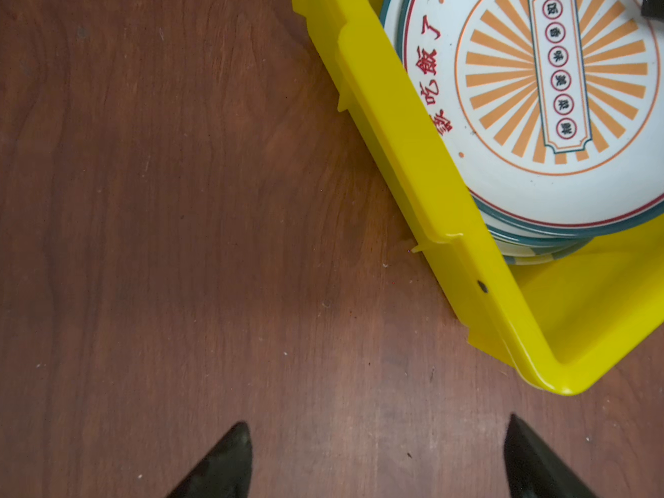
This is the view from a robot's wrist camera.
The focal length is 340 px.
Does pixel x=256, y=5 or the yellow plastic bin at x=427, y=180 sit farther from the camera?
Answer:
Farther: pixel x=256, y=5
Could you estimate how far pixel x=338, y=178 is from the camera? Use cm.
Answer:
22.5 centimeters, roughly.
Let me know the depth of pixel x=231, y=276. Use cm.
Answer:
21.7 centimeters.
